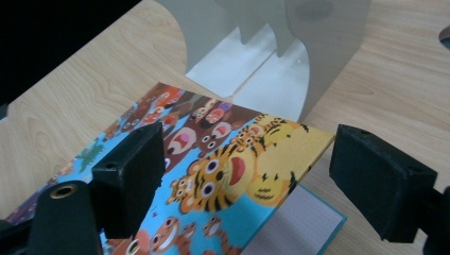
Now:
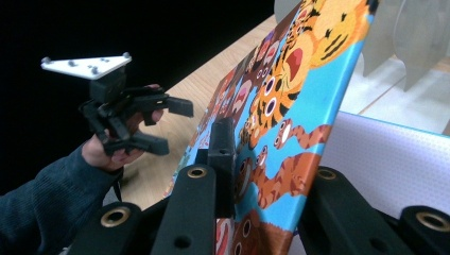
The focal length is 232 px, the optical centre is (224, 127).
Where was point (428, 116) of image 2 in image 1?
[301, 81]
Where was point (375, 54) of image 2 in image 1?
[250, 18]
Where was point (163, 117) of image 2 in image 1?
[34, 113]
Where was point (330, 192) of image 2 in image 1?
on the gripper
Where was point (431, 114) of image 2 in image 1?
[304, 79]
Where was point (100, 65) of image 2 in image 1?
out of view
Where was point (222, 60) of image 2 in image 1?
[108, 37]
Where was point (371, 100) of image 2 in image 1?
[254, 69]
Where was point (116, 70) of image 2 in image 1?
out of view
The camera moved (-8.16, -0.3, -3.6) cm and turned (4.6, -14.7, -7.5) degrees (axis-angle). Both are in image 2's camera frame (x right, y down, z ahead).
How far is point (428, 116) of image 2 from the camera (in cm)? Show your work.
In image 1: (301, 81)
Lens distortion: small
Corrected for the turn = (301, 81) rotated by (-4.6, 14.7, 7.5) degrees = (379, 111)
Shift in x = 379 − 428 = -49 px
Pixels from centre = 379 − 224 = 155 px
Depth = (focal length × move right − pixels from centre × move ahead) ÷ shift = (232 × (-8.16) − 155 × (-3.6)) ÷ (-49) = (-1893.12 − (-558)) ÷ (-49) = -1335.12 ÷ (-49) = 27.2 cm
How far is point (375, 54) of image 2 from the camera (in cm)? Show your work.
In image 1: (250, 18)
Lens distortion: small
Corrected for the turn = (250, 18) rotated by (-4.6, 14.7, 7.5) degrees = (325, 42)
Shift in x = 325 − 375 = -50 px
Pixels from centre = 325 − 224 = 101 px
Depth = (focal length × move right − pixels from centre × move ahead) ÷ shift = (232 × (-8.16) − 101 × (-3.6)) ÷ (-50) = (-1893.12 − (-363.6)) ÷ (-50) = -1529.52 ÷ (-50) = 30.6 cm
